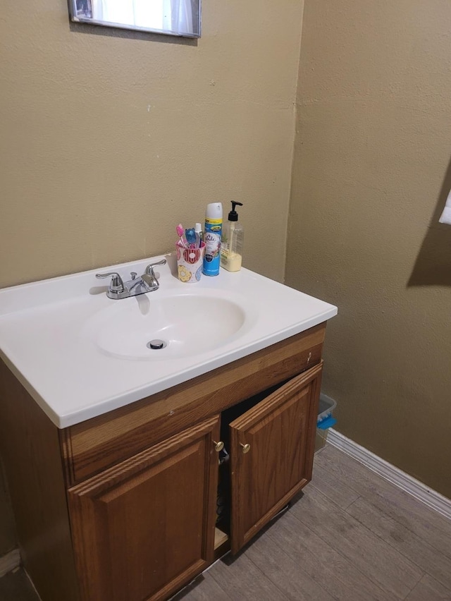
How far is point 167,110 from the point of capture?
4.19 ft

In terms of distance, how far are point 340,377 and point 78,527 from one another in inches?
46.3

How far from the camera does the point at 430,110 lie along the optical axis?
128 cm

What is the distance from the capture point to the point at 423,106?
1.29 m

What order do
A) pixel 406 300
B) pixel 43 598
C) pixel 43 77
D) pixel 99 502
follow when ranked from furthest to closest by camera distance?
pixel 406 300 → pixel 43 598 → pixel 43 77 → pixel 99 502

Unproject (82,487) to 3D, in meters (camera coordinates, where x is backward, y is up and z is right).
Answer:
(-0.85, -0.36, -0.27)

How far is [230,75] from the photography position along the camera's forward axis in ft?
4.52

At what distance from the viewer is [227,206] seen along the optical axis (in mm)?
1551

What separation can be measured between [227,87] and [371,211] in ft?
2.03

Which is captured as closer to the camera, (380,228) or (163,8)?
(163,8)

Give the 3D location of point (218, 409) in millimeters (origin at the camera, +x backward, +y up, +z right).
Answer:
(-1063, -262, -16)

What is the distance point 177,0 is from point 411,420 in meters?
1.51

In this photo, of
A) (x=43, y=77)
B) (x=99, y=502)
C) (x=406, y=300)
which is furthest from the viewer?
(x=406, y=300)

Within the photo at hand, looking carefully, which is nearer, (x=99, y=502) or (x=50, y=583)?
(x=99, y=502)

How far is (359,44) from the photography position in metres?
1.39

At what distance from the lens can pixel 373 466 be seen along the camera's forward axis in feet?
5.66

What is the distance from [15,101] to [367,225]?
111cm

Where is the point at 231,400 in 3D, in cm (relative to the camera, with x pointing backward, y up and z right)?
(-109, -25, 1)

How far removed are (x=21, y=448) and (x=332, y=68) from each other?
147 cm

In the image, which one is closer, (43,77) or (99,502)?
(99,502)

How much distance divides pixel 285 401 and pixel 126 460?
19.4 inches

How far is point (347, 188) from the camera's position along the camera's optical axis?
5.05ft

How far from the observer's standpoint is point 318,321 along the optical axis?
47.4 inches
